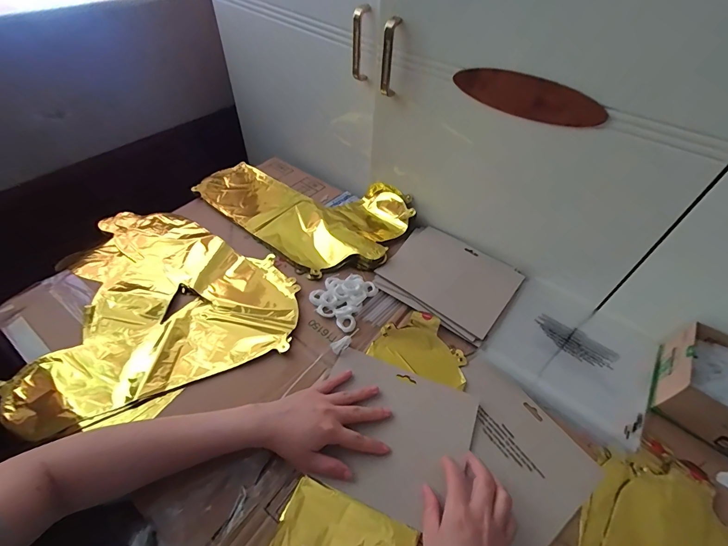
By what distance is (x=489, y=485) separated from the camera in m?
0.360

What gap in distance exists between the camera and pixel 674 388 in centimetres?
45.1

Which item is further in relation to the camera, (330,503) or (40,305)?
(40,305)

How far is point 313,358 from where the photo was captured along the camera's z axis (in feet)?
1.642

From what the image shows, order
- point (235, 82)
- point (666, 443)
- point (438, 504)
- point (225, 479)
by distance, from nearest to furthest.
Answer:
1. point (438, 504)
2. point (225, 479)
3. point (666, 443)
4. point (235, 82)

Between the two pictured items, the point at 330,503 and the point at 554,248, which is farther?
the point at 554,248

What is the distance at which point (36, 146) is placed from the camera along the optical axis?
0.872 m

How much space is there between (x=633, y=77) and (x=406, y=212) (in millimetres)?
409

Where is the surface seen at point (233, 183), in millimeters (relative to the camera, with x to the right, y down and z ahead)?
(-277, -191, 759)

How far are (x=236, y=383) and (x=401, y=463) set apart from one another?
0.234 meters

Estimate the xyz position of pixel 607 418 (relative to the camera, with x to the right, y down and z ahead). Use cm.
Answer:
(31.3, 18.7, 45.9)

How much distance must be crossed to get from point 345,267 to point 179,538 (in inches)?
15.97

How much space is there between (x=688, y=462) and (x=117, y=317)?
0.776 meters

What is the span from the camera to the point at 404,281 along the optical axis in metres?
0.626

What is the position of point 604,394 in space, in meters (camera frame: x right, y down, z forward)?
(0.323, 0.164, 0.479)

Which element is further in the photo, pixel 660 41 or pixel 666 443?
pixel 660 41

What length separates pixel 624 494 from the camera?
40.6cm

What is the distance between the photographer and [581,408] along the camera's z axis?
0.466 metres

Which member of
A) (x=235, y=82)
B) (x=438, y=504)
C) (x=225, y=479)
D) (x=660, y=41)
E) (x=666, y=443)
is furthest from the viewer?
(x=235, y=82)

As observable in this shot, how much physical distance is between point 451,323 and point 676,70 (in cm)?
51.5

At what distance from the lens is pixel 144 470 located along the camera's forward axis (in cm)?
35.4

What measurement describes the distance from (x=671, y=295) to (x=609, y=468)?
32.0 centimetres

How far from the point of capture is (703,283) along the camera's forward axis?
0.550 metres
